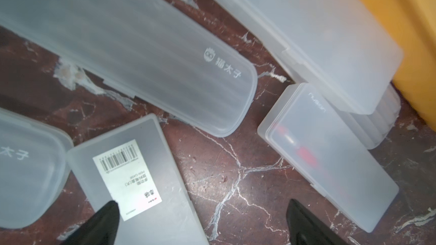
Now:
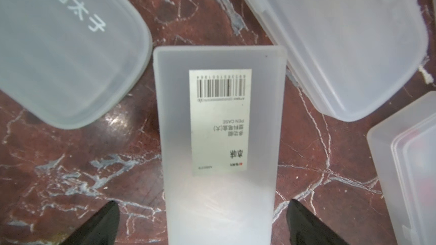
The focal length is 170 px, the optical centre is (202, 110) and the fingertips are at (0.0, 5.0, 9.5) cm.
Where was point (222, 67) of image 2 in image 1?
[114, 146]
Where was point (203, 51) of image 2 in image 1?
[97, 142]
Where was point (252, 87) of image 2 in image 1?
[140, 149]
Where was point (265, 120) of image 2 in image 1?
[160, 164]
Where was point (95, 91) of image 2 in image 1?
[38, 192]
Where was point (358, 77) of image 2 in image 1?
[219, 106]
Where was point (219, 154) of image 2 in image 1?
[136, 199]
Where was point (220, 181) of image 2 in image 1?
[146, 216]
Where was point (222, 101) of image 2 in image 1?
[123, 166]
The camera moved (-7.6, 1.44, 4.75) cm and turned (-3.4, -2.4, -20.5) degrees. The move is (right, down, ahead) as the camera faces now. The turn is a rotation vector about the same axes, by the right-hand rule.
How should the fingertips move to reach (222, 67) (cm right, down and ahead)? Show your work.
Match in image 1: (114, 146)
Lens distortion: small
Corrected for the turn = (114, 146) rotated by (3.4, 2.4, 20.5) degrees = (118, 104)
Disparity in x = 118 − 222 = -104 px
Pixels from centre = 118 − 202 = -84 px
Depth = (focal length × move right − pixels from centre × move ahead) ÷ disparity = (170 × (-7.6) − (-84) × 4.75) ÷ (-104) = (-1292 − (-399)) ÷ (-104) = -893 ÷ (-104) = 8.6 cm
Right of the camera = (x − centre x) × depth ÷ focal length = (222 − 202) × 8.6 ÷ 170 = 1.0 cm
Down from the camera = (y − centre y) × depth ÷ focal length = (67 − 110) × 8.6 ÷ 170 = -2.2 cm
Offset = (right, down, depth) − fingertips = (1.0, -2.2, 8.6) − (0.0, 5.0, 9.5) = (1.0, -7.2, -0.9) cm
Between the fingers? no
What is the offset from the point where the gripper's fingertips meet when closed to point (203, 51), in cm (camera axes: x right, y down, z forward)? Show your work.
Match in image 1: (97, 142)
Lens distortion: small
Corrected for the turn = (97, 142) rotated by (3.4, 2.4, 20.5) degrees = (104, 95)
Disparity in x = 104 − 203 = -99 px
Pixels from centre = 104 − 202 = -98 px
Depth = (focal length × move right − pixels from centre × move ahead) ÷ disparity = (170 × (-7.6) − (-98) × 4.75) ÷ (-99) = (-1292 − (-465.5)) ÷ (-99) = -826.5 ÷ (-99) = 8.3 cm
Right of the camera ≈ 0.1 cm
Down from the camera ≈ -2.7 cm
Offset = (right, down, depth) − fingertips = (0.1, -2.7, 8.3) − (0.0, 5.0, 9.5) = (0.1, -7.7, -1.2) cm
Between the fingers? no
